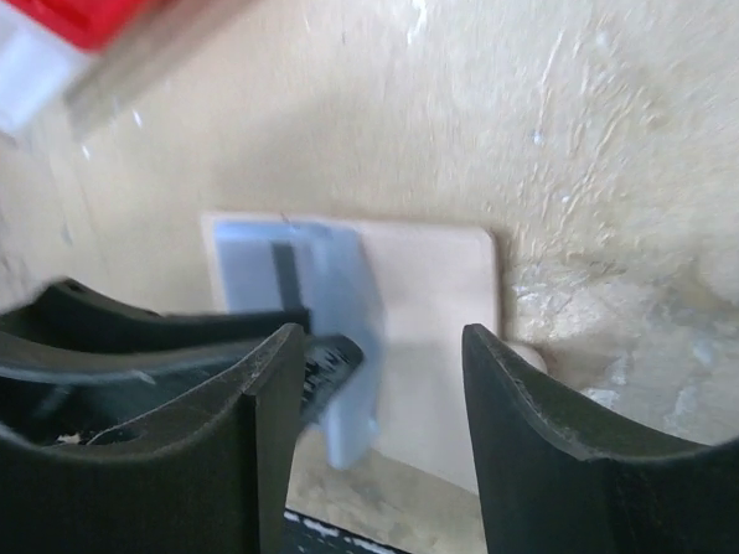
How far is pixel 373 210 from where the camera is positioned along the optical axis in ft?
0.677

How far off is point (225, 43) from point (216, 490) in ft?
0.684

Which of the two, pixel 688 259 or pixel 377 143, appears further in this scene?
pixel 377 143

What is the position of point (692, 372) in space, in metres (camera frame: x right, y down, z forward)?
(0.092, 0.027, 0.149)

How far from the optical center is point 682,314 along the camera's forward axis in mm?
146

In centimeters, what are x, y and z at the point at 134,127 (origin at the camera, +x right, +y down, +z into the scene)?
(-12.8, -8.2, 29.7)

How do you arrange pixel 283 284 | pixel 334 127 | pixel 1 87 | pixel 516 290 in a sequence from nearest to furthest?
pixel 516 290, pixel 334 127, pixel 283 284, pixel 1 87

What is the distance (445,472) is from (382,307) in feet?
0.243

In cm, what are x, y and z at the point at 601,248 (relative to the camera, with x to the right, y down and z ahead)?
(6.8, -0.8, 15.5)

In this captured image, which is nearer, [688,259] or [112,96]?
[688,259]

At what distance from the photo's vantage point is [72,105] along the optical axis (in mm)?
333

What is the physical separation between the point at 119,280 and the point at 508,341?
278mm

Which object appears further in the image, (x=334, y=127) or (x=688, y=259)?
(x=334, y=127)

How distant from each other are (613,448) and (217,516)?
0.054m

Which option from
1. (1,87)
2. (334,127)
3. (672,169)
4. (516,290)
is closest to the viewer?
(672,169)

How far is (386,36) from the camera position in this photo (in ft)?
0.596

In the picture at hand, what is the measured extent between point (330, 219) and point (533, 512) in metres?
0.160

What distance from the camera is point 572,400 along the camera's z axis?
0.090 meters

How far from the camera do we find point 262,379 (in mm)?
102

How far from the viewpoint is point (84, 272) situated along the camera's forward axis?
1.294 feet

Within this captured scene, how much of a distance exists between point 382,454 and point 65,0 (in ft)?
0.766

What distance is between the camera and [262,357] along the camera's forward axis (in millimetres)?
116

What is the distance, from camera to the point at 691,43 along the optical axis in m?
0.128
